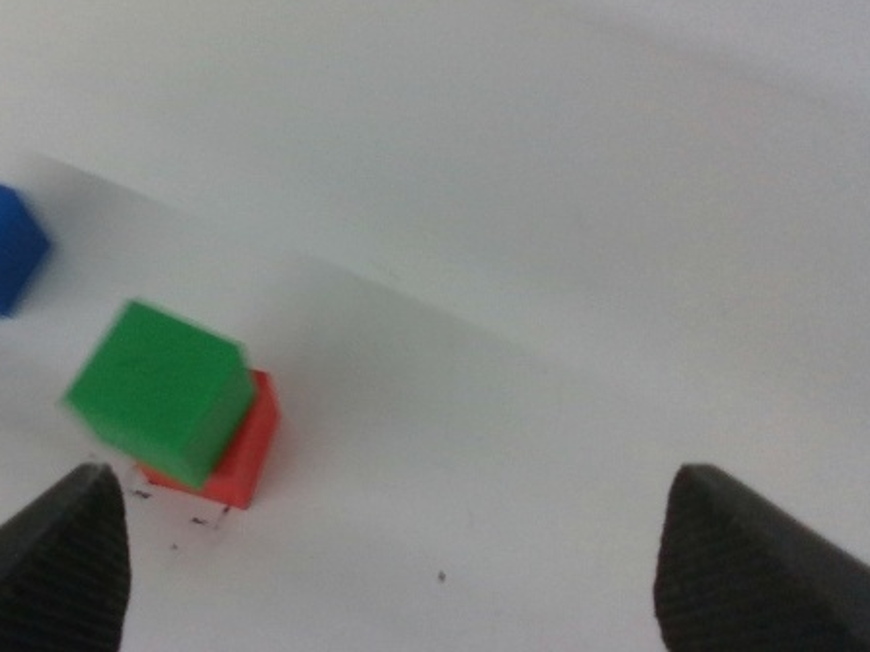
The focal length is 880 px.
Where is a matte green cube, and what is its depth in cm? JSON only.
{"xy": [160, 396], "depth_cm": 33.3}
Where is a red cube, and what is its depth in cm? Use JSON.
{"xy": [230, 487], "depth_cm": 38.9}
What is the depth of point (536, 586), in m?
0.398
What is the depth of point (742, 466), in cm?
42.4
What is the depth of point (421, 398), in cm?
44.0
